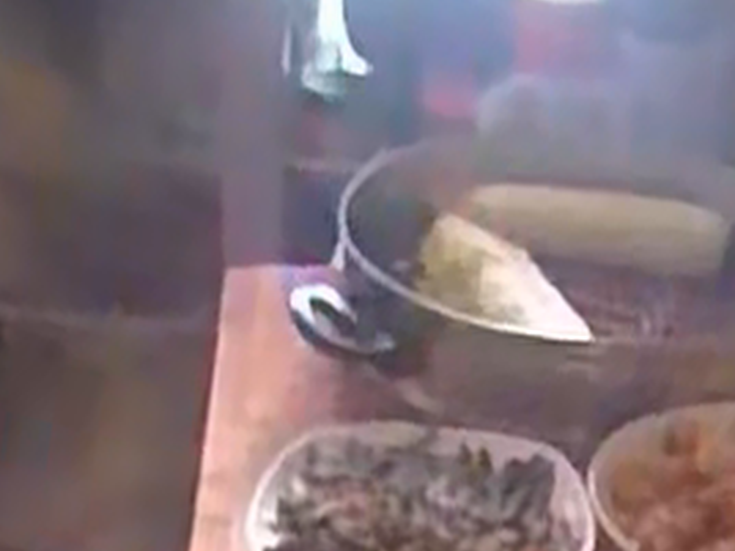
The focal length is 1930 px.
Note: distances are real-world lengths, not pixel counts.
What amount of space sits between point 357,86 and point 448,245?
0.854ft

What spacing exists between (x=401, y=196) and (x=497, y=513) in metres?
0.41

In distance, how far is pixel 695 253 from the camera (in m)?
1.31

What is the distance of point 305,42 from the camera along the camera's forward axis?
4.482 feet

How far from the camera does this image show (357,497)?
0.98 m

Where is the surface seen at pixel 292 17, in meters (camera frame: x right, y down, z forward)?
(-0.053, -0.183, 1.372)

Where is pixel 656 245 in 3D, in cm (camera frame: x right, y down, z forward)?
(19.7, -2.0, 130.5)

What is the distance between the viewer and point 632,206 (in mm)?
1301

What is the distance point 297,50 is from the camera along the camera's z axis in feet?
4.50

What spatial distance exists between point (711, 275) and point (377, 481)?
1.353ft

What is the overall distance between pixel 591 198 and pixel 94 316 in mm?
584

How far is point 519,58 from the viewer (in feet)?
4.32

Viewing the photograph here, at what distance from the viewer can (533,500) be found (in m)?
0.98

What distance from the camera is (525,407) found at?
110.3 cm

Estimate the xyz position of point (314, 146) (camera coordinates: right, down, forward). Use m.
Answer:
(-0.040, -0.096, 1.448)

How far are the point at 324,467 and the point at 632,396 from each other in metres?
0.21

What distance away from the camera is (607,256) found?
4.384ft
